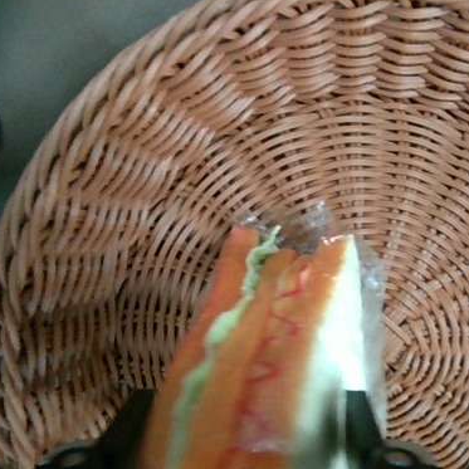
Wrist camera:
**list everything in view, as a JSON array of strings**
["wrapped sandwich", "wicker basket", "black gripper fingers", "grey surface"]

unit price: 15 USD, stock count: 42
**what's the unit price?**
15 USD

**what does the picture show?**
A gripper's black fingers are at a plastic-wrapped, sandwich-like item with red sauce and a green filling, over a round woven basket.

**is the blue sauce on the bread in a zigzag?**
The sauce is red, not blue, and it does run in a zigzag.

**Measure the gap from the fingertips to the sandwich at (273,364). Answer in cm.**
3.5 centimeters

